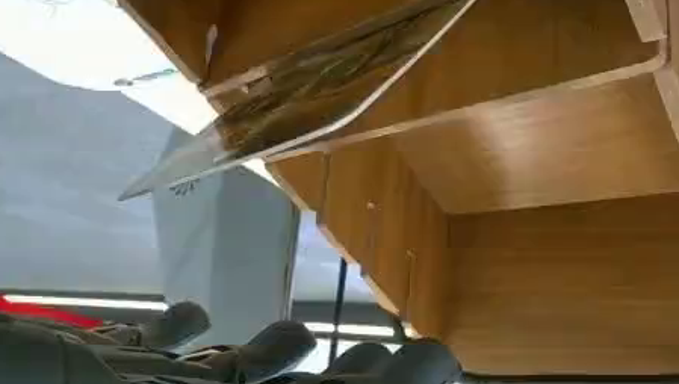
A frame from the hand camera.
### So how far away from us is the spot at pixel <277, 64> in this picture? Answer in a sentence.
I'd estimate 14.7 cm.

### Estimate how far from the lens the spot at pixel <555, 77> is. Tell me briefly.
About 12.6 cm from the camera.

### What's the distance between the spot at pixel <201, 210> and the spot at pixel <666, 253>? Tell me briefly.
About 104.2 cm, straight-line.

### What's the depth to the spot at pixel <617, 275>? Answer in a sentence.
It's 20.6 cm away.

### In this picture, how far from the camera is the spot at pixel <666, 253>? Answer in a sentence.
That's 20.2 cm.

